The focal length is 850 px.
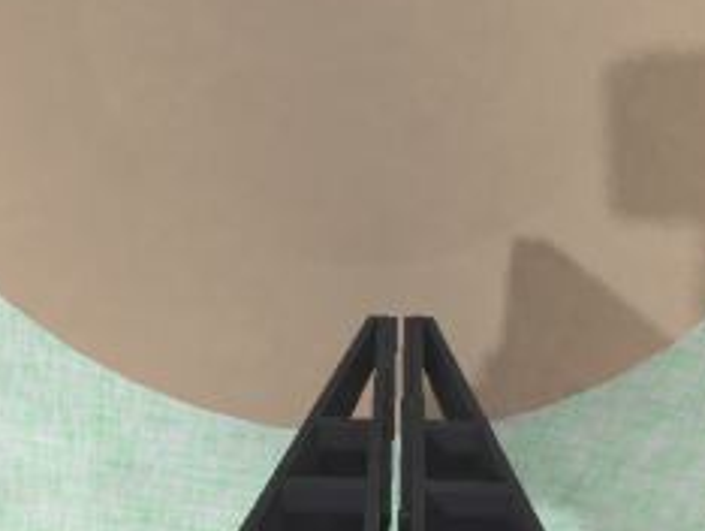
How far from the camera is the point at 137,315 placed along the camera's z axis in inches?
10.83

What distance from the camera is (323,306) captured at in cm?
28.0

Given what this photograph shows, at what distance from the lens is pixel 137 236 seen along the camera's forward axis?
267mm

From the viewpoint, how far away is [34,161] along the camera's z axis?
9.85 inches

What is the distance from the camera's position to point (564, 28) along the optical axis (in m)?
0.225

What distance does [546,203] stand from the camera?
0.257 m

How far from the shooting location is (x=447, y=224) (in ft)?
0.865
